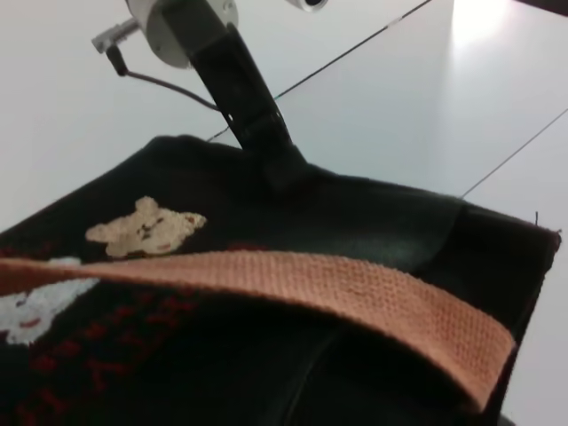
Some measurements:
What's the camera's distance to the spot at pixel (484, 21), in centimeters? 93 cm
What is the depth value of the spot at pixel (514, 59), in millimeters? 853 mm
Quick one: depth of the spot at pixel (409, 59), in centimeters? 89 cm
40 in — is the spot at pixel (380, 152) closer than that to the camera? yes
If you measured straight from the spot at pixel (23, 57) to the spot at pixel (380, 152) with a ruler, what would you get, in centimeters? 50 cm
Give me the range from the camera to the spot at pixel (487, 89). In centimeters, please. 82 cm
